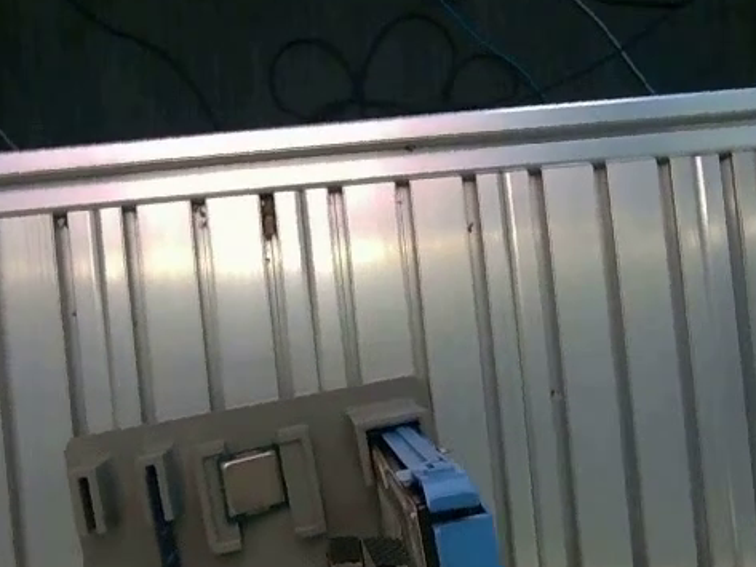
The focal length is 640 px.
Looking at the front of a transparency of this image, is the small square chip @ (250, 483) on the left or right of the disk @ (430, 523)?
Answer:
left
If every pixel's x were replaced by width minus x, which side would the small square chip @ (250, 483) land on, left or right?
Answer:
right
